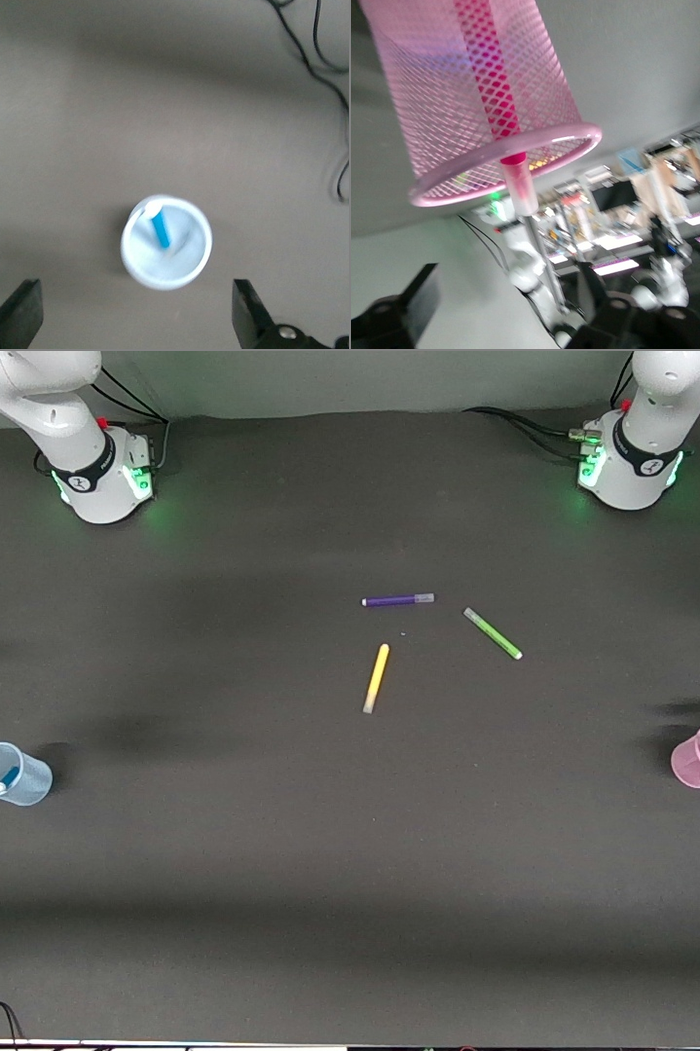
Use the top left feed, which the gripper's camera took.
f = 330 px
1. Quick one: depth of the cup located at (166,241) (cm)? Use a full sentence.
From the lens, the cup located at (166,241) is about 40.1 cm away.
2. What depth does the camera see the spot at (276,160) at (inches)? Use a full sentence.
Seen from the camera, the spot at (276,160) lies at a depth of 17.5 in.
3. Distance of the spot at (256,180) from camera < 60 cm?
yes
